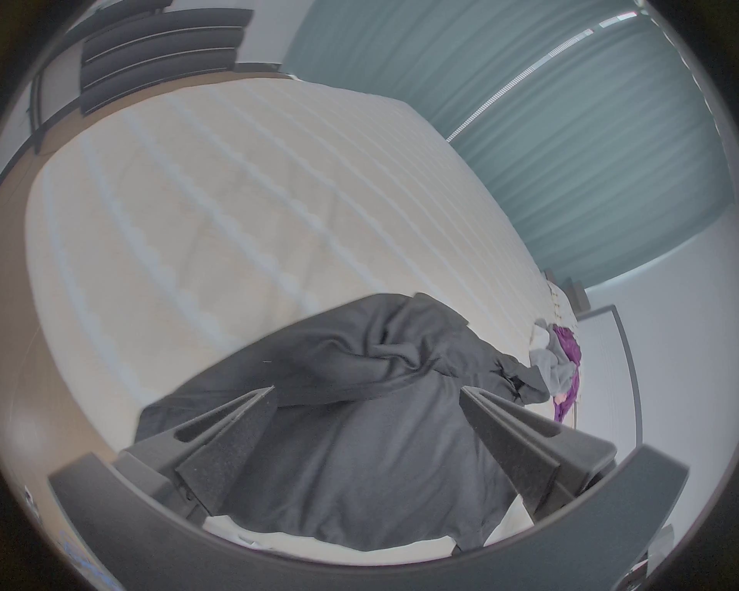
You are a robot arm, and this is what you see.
The z-distance from the camera to the surface at column 254, row 267 is 17.0 cm.
From the viewpoint of this photo, the surface at column 433, row 401 is 22.7 cm away.
Relative to the camera, the surface at column 335, row 237 sits at a depth of 23.5 cm.
